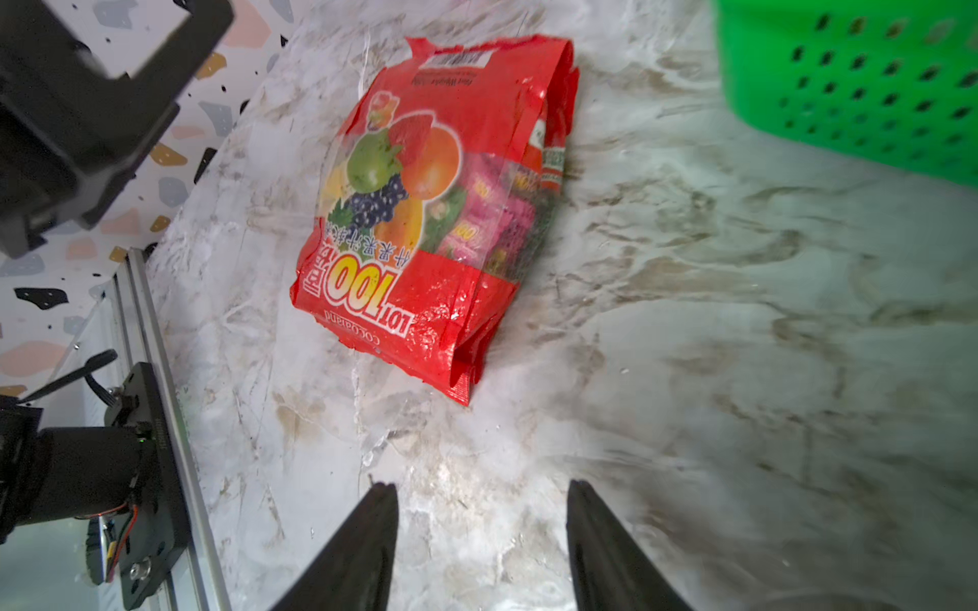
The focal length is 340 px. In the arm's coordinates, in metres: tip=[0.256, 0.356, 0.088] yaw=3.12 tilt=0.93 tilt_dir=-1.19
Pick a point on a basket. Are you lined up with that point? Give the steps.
Basket: pixel (853, 77)
Going straight down, the gripper lands at: (557, 478)
Error right in the picture ≈ 0.115 m
Error up in the picture ≈ 0.113 m
Picture right, in the arm's axes = (cos(yaw), sin(yaw)) = (cos(3.12), sin(3.12)) = (-1.000, 0.022)
Picture up, in the arm's axes = (-sin(yaw), cos(yaw)) = (-0.022, -1.000)
Move = error right · picture right + error up · picture up = 0.115 · (-1.000, 0.022) + 0.113 · (-0.022, -1.000) = (-0.117, -0.110) m
New position = tip + move = (0.256, 0.356) + (-0.117, -0.110) = (0.139, 0.246) m
Distance to move = √((-0.117)² + (-0.110)²) = 0.161 m
Lined up (within 0.02 m)? 0.161 ≥ 0.02, so no
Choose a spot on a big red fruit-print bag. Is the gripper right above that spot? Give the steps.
Big red fruit-print bag: pixel (443, 170)
Going straight down, the gripper lands at: (557, 478)
Error right in the picture ≈ -0.034 m
Error up in the picture ≈ 0.133 m
Picture right, in the arm's axes = (cos(yaw), sin(yaw)) = (cos(3.12), sin(3.12)) = (-1.000, 0.022)
Picture up, in the arm's axes = (-sin(yaw), cos(yaw)) = (-0.022, -1.000)
Move = error right · picture right + error up · picture up = -0.034 · (-1.000, 0.022) + 0.133 · (-0.022, -1.000) = (0.031, -0.134) m
New position = tip + move = (0.256, 0.356) + (0.031, -0.134) = (0.287, 0.222) m
Distance to move = √(0.031² + (-0.134)²) = 0.138 m
Lined up (within 0.02 m)? 0.138 ≥ 0.02, so no
